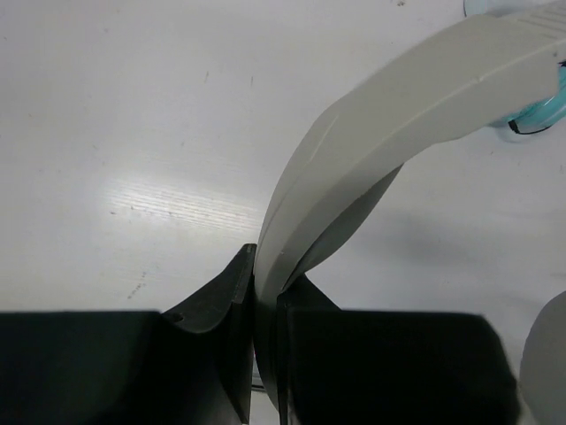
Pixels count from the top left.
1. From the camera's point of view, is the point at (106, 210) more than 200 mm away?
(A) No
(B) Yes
(B)
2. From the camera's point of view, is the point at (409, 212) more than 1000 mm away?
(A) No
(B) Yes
(A)
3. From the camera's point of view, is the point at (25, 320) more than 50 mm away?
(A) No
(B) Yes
(A)
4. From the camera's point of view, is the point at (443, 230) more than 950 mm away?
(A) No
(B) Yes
(A)
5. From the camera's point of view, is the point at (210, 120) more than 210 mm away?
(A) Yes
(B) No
(A)
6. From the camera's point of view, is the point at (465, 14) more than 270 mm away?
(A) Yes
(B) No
(A)
